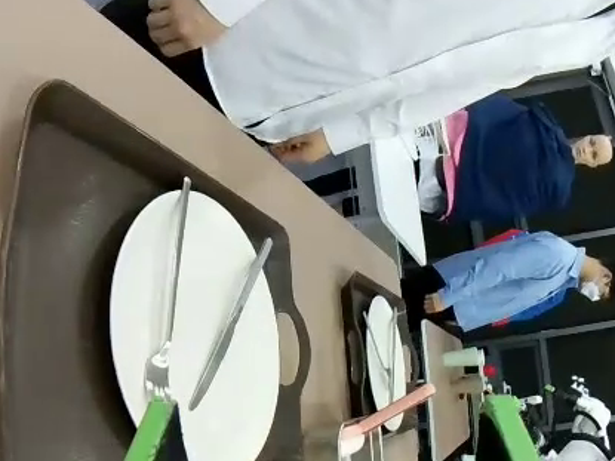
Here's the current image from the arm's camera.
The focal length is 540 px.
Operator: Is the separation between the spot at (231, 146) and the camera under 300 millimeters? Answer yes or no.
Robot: no
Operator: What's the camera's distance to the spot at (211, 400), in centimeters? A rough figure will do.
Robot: 45 centimeters
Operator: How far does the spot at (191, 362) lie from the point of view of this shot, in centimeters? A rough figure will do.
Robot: 44 centimeters
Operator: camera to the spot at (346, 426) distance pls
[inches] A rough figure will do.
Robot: 25 inches
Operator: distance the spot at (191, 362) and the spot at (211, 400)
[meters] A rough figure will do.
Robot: 0.04 meters
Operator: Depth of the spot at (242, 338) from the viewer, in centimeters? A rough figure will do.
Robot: 52 centimeters
